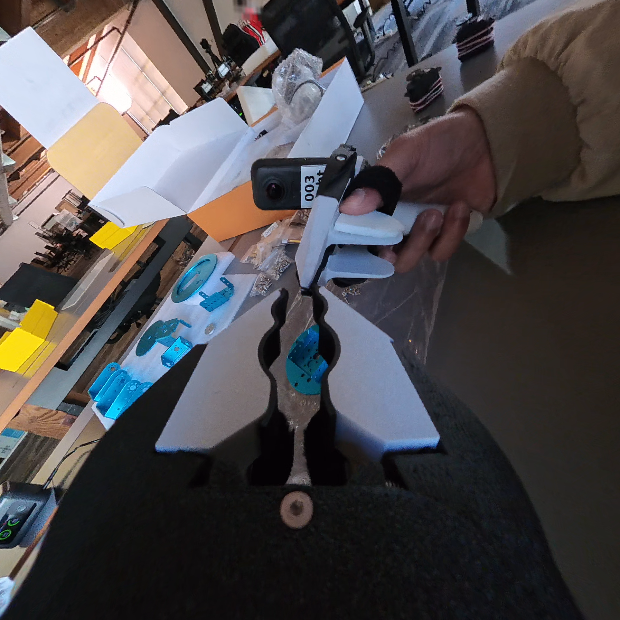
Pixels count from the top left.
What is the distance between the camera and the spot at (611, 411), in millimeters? 152 mm
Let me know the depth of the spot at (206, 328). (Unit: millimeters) 429 mm
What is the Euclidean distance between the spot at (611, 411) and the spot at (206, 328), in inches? 16.8 in
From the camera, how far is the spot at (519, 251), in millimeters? 231 mm
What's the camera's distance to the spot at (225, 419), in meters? 0.068 m
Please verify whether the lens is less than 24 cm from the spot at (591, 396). yes
